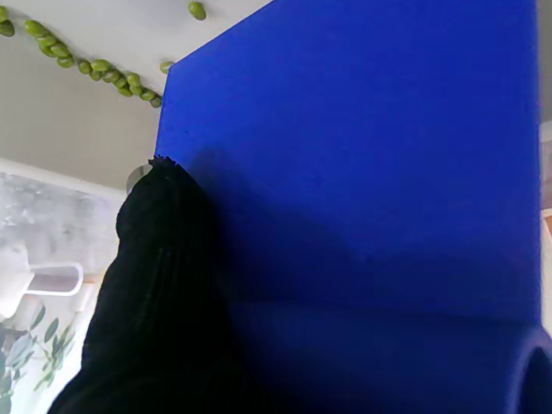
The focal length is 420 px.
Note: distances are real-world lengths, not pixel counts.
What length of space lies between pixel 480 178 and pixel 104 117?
0.515 ft

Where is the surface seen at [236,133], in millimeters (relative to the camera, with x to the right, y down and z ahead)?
(-10, -18, 108)

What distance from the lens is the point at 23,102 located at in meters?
0.158

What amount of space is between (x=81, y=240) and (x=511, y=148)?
521mm

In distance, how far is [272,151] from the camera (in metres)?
0.096

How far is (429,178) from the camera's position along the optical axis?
0.221 ft

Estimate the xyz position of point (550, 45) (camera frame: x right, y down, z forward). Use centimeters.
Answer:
(7.2, -4.2, 11.1)

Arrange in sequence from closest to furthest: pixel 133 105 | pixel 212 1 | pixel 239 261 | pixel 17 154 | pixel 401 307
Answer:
1. pixel 401 307
2. pixel 239 261
3. pixel 212 1
4. pixel 17 154
5. pixel 133 105

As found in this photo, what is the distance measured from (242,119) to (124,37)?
0.229 feet

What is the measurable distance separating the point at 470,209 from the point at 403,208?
0.036 feet

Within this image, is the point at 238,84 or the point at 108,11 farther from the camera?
the point at 108,11

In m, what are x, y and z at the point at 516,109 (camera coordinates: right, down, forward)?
(0.035, -0.014, 0.061)

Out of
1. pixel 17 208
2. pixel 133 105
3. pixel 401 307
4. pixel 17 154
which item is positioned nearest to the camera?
pixel 401 307

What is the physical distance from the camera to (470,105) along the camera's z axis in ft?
0.217

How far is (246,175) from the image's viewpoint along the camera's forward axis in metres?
0.101

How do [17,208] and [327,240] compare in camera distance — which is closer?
[327,240]

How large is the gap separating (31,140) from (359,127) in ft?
0.438

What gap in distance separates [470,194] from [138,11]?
0.119 m

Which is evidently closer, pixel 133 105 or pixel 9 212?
pixel 133 105

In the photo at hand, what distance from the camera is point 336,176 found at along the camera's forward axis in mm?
81

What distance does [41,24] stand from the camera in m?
0.145

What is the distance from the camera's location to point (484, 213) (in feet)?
0.196

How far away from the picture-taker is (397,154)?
0.239 ft
